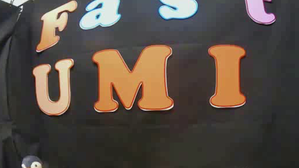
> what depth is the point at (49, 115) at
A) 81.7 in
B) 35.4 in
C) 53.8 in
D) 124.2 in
B) 35.4 in
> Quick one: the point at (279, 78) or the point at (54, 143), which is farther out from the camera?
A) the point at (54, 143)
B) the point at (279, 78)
A) the point at (54, 143)
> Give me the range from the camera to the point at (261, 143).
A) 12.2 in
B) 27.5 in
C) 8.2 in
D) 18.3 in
B) 27.5 in
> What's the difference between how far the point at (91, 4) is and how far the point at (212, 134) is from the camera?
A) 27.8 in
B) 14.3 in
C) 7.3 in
C) 7.3 in
